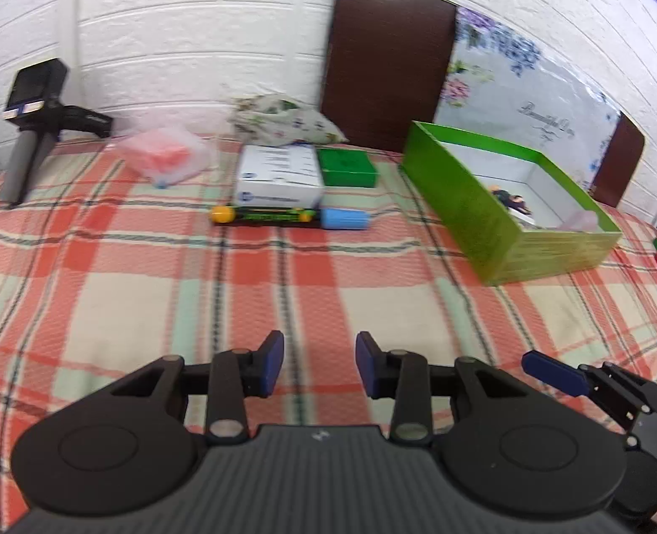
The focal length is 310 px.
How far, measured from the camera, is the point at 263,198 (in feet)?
0.847

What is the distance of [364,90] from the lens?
370 millimetres

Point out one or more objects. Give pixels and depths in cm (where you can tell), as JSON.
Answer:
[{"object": "white box", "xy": [278, 179], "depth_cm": 25.7}, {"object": "black stand", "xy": [30, 133]}, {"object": "open green bin", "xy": [461, 204], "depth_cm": 27.8}, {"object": "plaid cloth", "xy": [138, 297], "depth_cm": 18.5}, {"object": "blue cylinder", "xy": [344, 219], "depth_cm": 26.5}, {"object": "floral pouch", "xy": [285, 120], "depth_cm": 28.0}]

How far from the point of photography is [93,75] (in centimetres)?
28.7

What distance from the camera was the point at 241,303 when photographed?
20.2cm

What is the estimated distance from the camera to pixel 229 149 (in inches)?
13.74

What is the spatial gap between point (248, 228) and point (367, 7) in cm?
31.5

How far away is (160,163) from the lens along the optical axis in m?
0.257

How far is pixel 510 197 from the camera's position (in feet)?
1.155

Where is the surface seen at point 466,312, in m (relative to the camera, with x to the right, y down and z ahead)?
(0.109, 0.036, 0.230)

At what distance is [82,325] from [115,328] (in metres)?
0.028

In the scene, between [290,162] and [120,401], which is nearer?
[120,401]

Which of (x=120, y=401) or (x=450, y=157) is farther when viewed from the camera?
(x=450, y=157)

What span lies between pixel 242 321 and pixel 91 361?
10.4 cm

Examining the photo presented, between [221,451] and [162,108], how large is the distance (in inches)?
17.90

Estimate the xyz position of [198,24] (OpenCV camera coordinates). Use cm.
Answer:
(-16.3, -30.9, 28.4)

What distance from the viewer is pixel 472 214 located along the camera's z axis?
26.5 cm

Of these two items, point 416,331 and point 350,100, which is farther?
point 350,100
